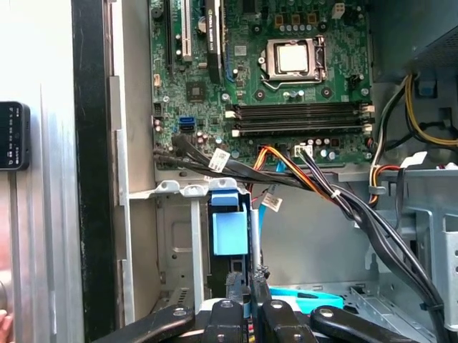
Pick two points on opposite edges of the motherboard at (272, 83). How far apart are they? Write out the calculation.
True size ~ 24.4 cm
Edges: (152, 83), (370, 83)
Size in the image = 370 - 152 = 218 px
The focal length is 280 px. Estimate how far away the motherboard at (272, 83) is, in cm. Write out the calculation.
Depth = focal length * true size / size in the image = 280 * 24.4 / 218 = 31.3 cm
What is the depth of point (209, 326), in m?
0.095
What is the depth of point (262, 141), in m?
0.314
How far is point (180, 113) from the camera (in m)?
0.315
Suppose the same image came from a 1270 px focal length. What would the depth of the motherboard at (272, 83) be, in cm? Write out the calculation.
Depth = focal length * true size / size in the image = 1270 * 24.4 / 218 = 142.1 cm
